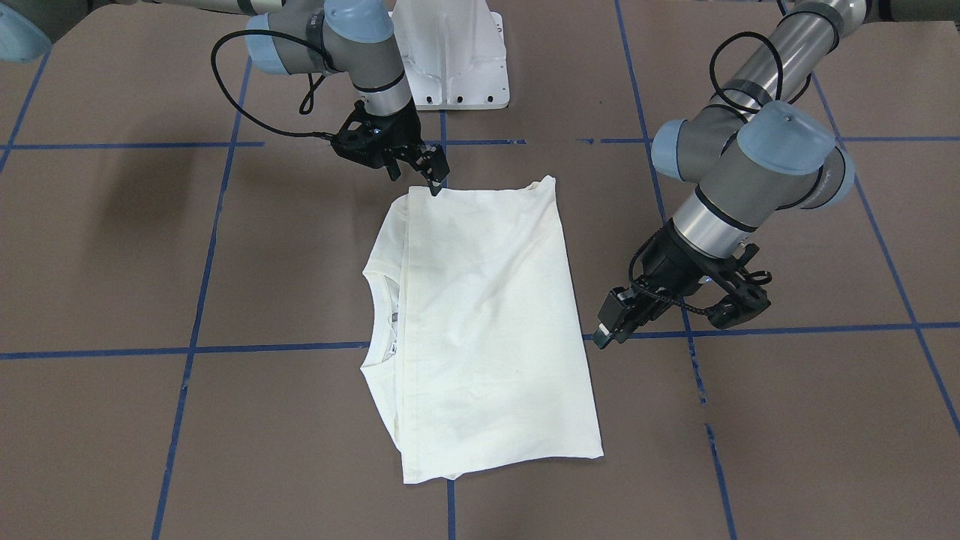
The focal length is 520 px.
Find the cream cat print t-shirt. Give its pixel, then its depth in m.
(477, 356), 0.815 m
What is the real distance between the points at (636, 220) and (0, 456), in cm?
105.2
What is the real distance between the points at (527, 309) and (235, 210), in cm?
54.3
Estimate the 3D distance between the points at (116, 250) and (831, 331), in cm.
121.7
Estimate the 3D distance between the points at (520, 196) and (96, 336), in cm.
72.3
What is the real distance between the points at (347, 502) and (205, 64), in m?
0.895
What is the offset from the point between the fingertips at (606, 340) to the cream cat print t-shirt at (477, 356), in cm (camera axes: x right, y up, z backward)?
-17.0, -4.3, -13.7
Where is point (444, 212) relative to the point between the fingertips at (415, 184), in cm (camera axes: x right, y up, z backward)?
4.7, -4.6, -2.7
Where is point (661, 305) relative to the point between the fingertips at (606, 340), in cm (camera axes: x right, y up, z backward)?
5.3, 4.9, 5.6
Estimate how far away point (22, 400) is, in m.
0.765
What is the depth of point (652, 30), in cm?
114.9
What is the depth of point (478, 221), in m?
0.903
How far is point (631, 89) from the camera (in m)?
1.077
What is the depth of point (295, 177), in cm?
95.6
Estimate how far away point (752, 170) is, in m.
0.488
